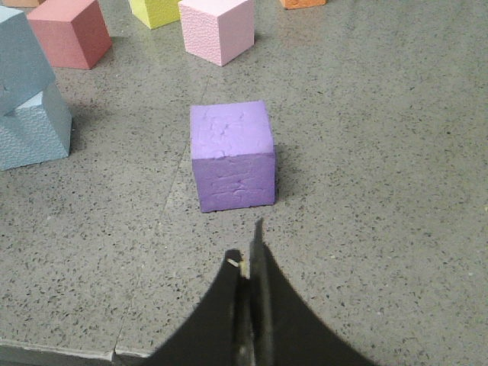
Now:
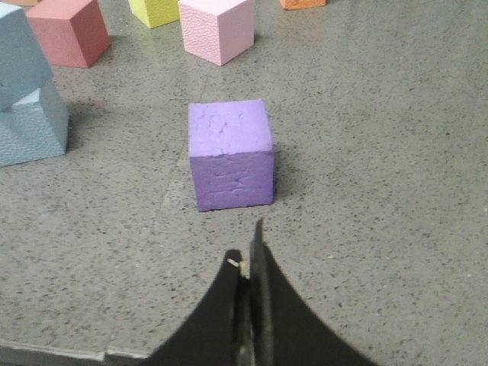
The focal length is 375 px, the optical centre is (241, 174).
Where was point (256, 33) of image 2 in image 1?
[256, 33]
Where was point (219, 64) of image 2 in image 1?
[219, 64]
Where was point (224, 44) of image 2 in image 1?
[225, 45]
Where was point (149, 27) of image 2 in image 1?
[149, 27]
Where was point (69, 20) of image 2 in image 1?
[70, 22]
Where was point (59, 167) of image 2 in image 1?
[63, 169]
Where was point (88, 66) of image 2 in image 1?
[90, 68]
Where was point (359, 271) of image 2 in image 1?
[361, 271]
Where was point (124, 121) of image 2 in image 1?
[127, 123]
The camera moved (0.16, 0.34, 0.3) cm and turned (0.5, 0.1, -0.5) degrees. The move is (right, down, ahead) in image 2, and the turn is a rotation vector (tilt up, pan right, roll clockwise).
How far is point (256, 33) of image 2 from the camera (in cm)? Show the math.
In image 1: (256, 33)
Lens distortion: small
Without the rotation = (256, 33) rotated by (-0.5, -0.1, 0.5) degrees = (257, 37)
Shift in y = 37 − 33 = 4 px, too small to triangulate
Depth ≈ 49.2 cm
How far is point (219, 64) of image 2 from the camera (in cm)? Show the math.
In image 1: (219, 64)
Lens distortion: small
Without the rotation = (219, 64) rotated by (-0.5, -0.1, 0.5) degrees = (219, 67)
Shift in y = 67 − 64 = 3 px, too small to triangulate
Depth ≈ 43.8 cm
